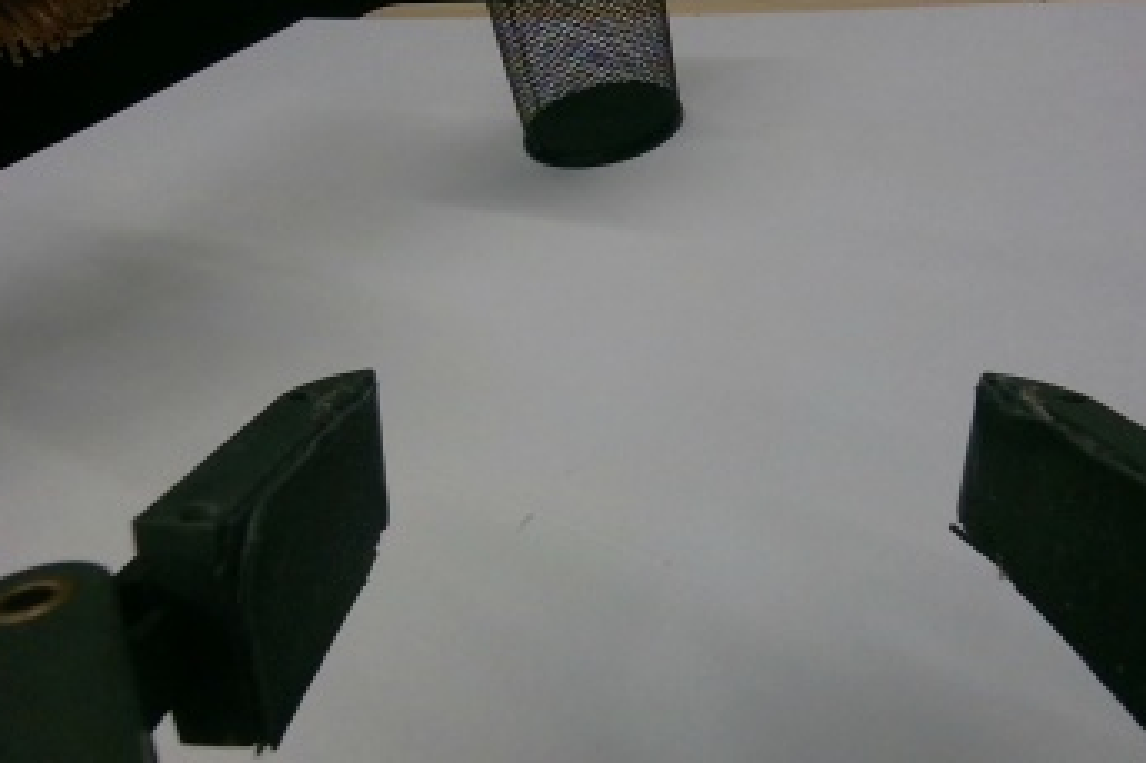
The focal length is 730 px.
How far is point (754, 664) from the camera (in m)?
0.160
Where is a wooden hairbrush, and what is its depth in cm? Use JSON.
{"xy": [38, 4], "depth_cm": 23.9}
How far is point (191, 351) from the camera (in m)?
0.294
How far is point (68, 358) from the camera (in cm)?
30.7
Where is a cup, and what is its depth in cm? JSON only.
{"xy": [577, 11], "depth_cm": 29.9}
